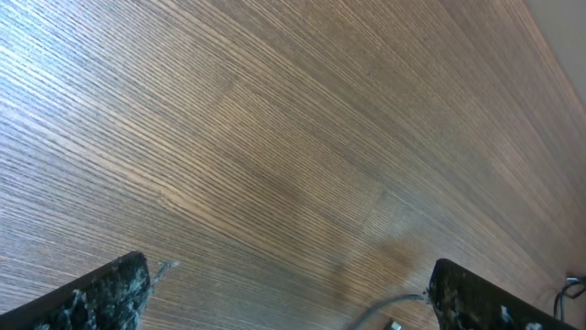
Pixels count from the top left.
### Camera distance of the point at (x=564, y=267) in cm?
Around 45.4 centimetres

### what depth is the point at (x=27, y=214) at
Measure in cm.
Around 16.4 centimetres

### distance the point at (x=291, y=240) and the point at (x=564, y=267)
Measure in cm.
Around 48.1 centimetres

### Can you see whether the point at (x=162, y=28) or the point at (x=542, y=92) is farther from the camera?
The point at (x=542, y=92)

